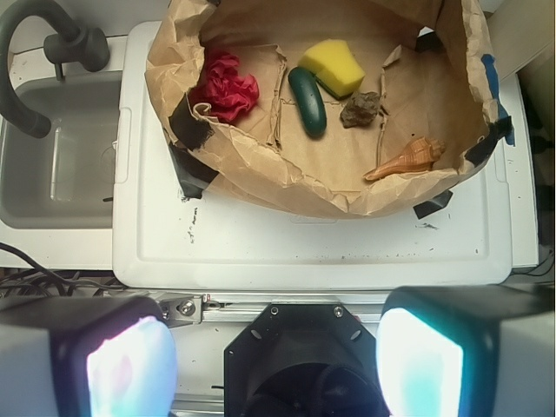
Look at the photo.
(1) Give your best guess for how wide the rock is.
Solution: 1.3 inches
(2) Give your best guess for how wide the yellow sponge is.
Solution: 1.6 inches
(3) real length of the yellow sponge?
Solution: 2.3 inches
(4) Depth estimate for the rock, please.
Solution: 10.6 inches
